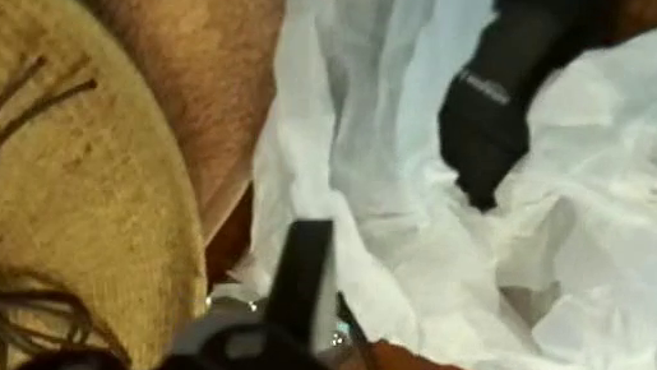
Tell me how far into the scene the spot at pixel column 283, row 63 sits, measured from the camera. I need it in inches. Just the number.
7
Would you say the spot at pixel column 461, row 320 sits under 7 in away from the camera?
no
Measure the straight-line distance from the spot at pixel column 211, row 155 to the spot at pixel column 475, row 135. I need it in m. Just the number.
0.08
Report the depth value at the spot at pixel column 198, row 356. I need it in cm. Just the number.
12
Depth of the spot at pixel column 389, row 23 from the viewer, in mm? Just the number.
176
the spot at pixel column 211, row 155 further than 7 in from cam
yes
